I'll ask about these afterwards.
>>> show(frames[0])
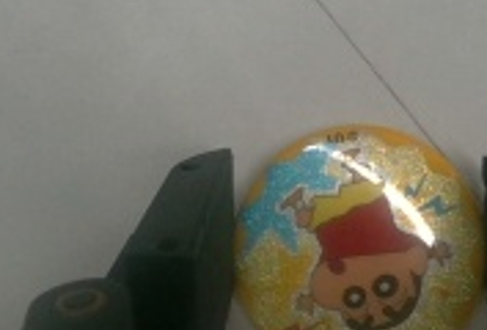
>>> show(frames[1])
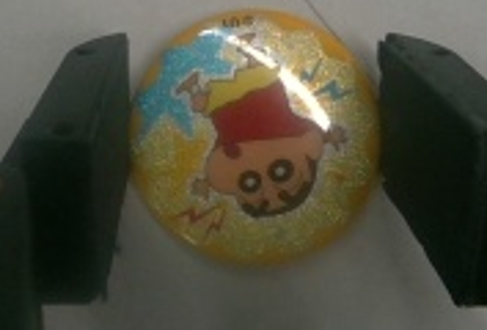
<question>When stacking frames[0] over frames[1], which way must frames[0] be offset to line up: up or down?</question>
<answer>Up</answer>
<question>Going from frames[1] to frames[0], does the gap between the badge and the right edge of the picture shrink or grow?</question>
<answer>Shrink</answer>
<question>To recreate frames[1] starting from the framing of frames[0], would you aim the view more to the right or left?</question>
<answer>Right</answer>
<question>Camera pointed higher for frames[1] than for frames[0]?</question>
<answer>No</answer>
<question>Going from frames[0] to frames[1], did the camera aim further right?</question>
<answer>Yes</answer>
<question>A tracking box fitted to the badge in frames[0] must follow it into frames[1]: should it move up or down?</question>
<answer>Up</answer>
